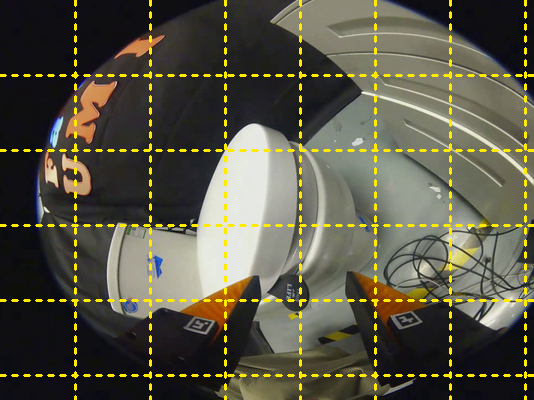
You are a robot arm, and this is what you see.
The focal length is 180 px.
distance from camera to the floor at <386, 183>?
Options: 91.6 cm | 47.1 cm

47.1 cm

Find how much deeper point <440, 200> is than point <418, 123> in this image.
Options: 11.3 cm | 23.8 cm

11.3 cm

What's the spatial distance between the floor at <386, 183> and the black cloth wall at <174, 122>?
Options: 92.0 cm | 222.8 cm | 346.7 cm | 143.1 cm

92.0 cm

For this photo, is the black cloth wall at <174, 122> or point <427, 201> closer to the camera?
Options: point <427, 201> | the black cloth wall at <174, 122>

point <427, 201>

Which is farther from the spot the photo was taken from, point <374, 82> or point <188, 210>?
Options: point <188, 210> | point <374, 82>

point <188, 210>

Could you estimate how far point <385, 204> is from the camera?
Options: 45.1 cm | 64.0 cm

45.1 cm

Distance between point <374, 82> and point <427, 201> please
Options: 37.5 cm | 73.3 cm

37.5 cm

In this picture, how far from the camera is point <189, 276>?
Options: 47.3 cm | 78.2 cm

47.3 cm

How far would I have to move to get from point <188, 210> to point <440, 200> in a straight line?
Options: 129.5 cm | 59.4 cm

129.5 cm

